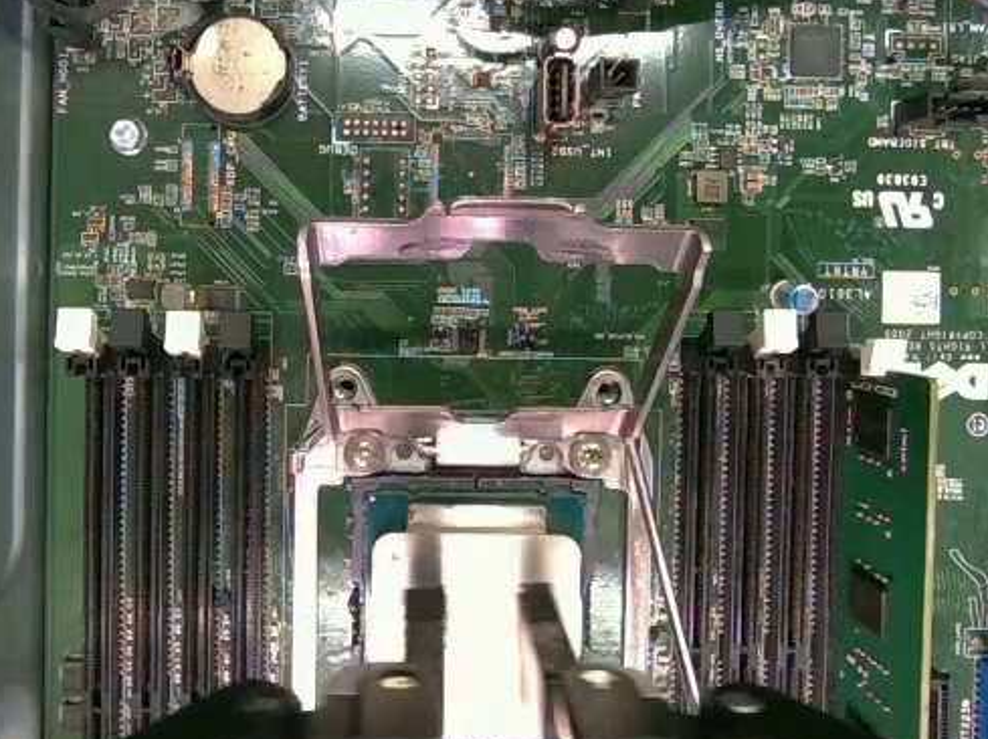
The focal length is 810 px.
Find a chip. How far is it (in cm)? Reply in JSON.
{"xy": [815, 41], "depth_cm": 17.1}
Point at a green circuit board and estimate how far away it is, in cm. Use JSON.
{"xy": [752, 126], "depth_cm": 17.2}
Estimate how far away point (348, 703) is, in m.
0.10
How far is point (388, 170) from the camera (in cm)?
17.0
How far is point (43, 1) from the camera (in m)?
0.15
